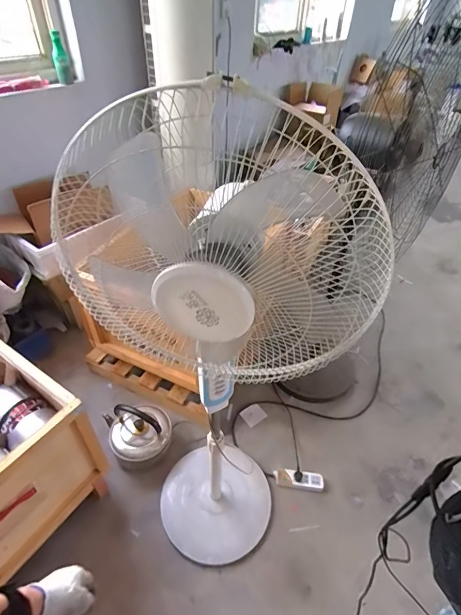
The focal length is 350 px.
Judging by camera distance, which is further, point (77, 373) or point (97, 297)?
point (77, 373)

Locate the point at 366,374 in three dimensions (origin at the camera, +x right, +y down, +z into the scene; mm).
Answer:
(710, 353, 1844)

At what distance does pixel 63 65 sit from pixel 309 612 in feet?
8.864

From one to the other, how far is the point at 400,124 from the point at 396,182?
0.164 meters

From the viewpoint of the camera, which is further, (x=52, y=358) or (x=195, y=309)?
(x=52, y=358)

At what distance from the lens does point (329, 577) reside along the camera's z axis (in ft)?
3.831

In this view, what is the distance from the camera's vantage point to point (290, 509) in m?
1.316

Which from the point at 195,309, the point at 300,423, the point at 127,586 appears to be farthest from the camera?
the point at 300,423

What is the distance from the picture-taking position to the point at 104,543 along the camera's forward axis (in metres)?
1.216

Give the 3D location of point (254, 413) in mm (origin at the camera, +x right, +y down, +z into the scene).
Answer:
(109, 490, 1634)

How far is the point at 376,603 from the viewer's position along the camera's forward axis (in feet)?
3.518

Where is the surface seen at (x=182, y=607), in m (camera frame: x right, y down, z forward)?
(-0.149, 0.938, 1.102)

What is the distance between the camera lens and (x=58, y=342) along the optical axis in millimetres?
1891

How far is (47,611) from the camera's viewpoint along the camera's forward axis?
43.8cm

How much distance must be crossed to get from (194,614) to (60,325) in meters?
1.613

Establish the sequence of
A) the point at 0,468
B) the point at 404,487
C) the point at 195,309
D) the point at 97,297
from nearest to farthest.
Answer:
the point at 195,309, the point at 97,297, the point at 0,468, the point at 404,487

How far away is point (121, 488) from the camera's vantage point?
133.1 centimetres

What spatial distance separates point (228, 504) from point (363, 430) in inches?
28.34

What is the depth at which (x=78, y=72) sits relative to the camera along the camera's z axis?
206.4 centimetres

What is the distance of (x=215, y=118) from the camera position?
1.292 ft

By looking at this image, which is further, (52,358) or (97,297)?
(52,358)

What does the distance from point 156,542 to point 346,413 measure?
975 mm

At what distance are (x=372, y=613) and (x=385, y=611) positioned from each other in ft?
0.133
